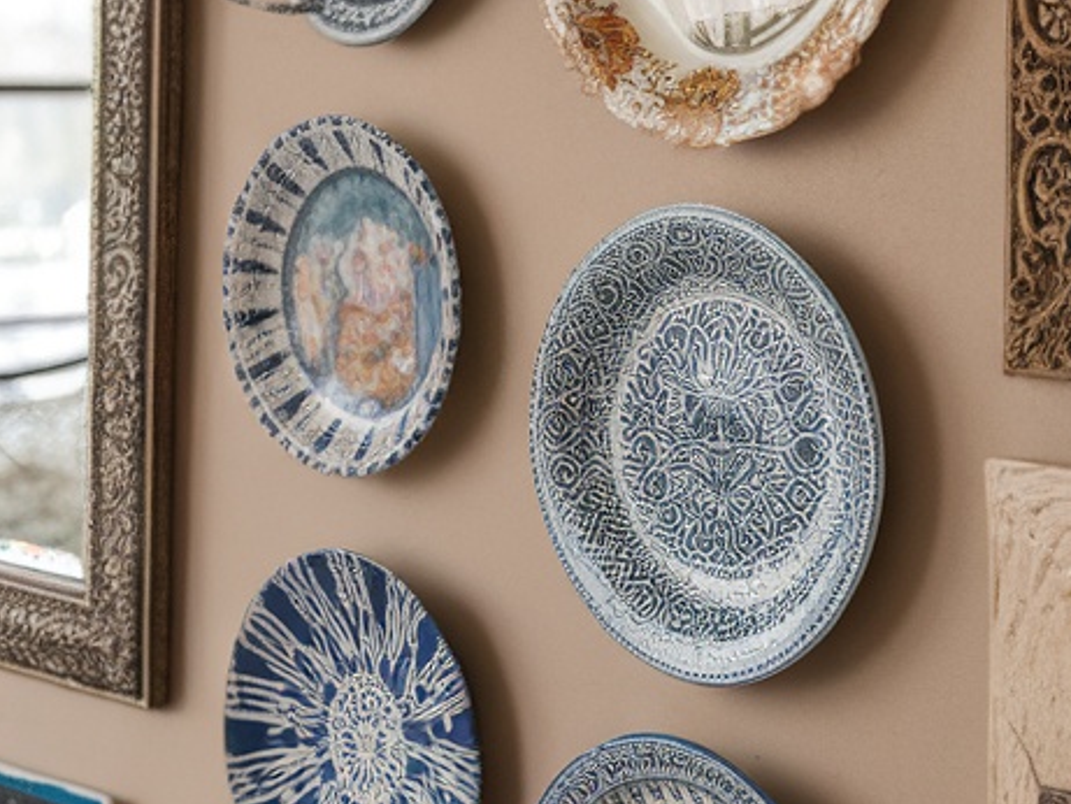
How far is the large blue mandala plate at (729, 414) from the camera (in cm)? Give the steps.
Edges: (699, 204), (702, 684)
True size ≈ 28.7 cm
Apparent size = √((702 − 699)² + (684 − 204)²) = 480 px
Focal length ≈ 2380 px
Distance from the camera = focal length × true size / apparent size = 2380 × 28.7 / 480 = 142.3 cm
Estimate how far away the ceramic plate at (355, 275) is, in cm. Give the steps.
Edges: (342, 115), (340, 475)
True size ≈ 25.3 cm
Apparent size = √((342 − 340)² + (475 − 115)²) = 360 px
Distance from the camera = focal length × true size / apparent size = 2380 × 25.3 / 360 = 167.3 cm
